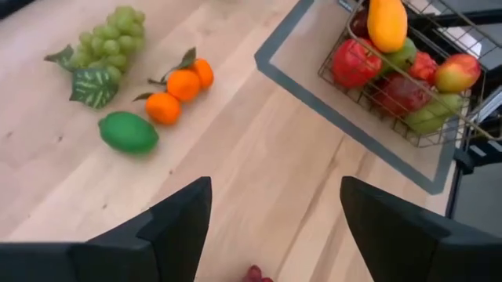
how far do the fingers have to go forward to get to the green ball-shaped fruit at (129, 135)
about 7.0 in

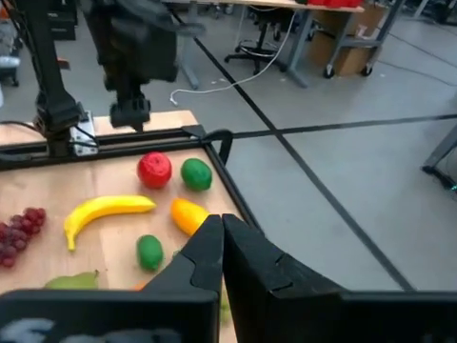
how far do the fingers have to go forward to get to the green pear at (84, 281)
about 11.5 in

